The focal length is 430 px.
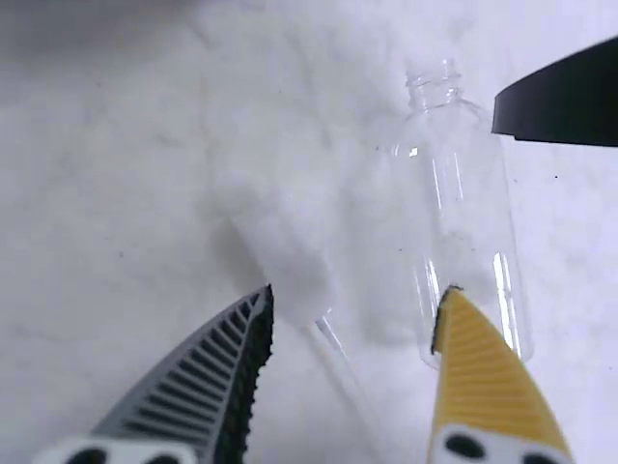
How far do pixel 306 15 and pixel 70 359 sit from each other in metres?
0.151

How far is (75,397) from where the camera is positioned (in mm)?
134

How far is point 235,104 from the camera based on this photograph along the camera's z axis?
0.162 m

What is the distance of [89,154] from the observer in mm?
141

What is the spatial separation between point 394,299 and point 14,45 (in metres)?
0.161

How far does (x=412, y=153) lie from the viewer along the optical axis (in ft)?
0.625

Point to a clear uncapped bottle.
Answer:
(463, 233)

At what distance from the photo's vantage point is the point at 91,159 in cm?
14.1

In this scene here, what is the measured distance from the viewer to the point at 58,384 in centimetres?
13.3

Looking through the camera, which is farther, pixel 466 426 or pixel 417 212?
pixel 417 212

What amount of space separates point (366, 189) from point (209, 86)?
73 mm

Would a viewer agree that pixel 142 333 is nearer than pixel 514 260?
Yes

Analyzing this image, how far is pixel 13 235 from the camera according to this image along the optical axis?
131mm

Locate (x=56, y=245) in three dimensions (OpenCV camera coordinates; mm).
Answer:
(-78, 4, 136)

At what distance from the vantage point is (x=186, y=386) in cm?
8.8

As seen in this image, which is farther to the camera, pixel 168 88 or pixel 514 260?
pixel 514 260

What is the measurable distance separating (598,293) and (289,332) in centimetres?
17.6

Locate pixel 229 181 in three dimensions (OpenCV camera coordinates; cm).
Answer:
(-2.9, -1.9, 15.9)
